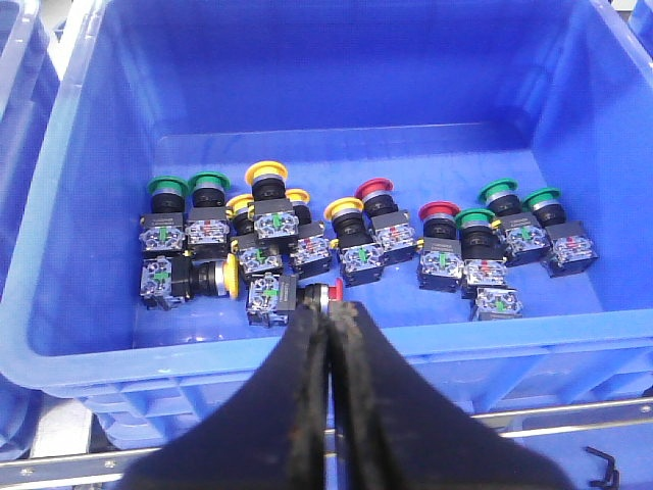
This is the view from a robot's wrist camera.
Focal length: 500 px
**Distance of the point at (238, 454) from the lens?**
0.055 metres

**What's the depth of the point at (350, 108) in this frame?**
0.524 metres

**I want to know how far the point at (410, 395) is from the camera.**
0.072 metres

